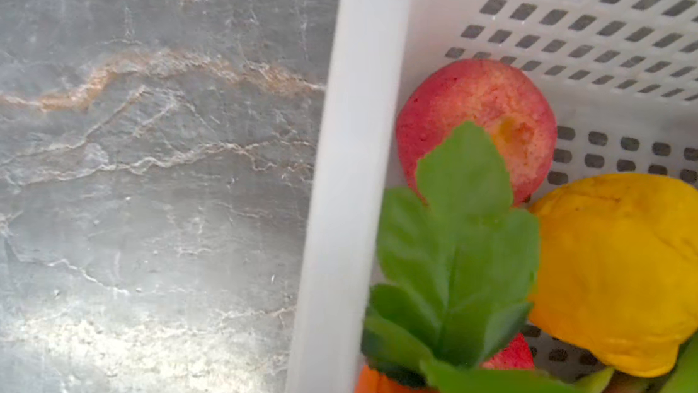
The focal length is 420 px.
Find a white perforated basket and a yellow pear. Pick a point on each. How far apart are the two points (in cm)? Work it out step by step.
White perforated basket: pixel (324, 243), depth ≈ 8.0 cm
Yellow pear: pixel (632, 269), depth ≈ 13.5 cm
Offset across the image ≈ 10.0 cm
Depth offset = 13.5 - 8.0 = 5.5 cm
Total distance = sqrt(offset across the image^2 + depth offset^2) = sqrt(10.0^2 + 5.5^2) = 11.4 cm
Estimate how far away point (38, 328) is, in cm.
18.3
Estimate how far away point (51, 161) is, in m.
0.177
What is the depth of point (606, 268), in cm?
13.8
